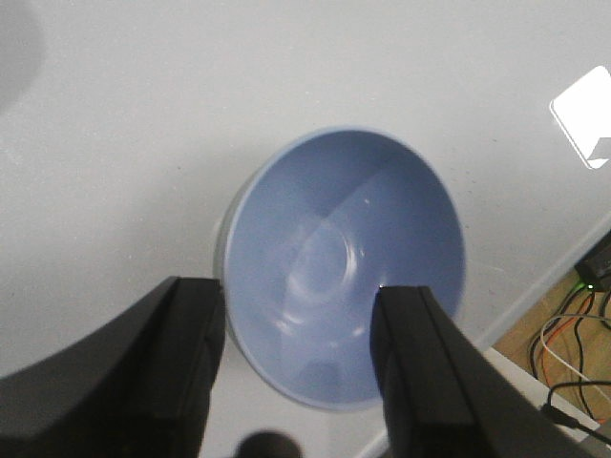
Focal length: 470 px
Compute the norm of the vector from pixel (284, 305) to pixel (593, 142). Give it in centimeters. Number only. 26.2
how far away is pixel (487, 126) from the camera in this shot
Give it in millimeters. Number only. 328
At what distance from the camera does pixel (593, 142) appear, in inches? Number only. 13.7
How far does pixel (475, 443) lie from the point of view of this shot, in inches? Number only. 2.8
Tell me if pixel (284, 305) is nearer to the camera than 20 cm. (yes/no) no
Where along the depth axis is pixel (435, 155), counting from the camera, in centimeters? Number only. 31.6
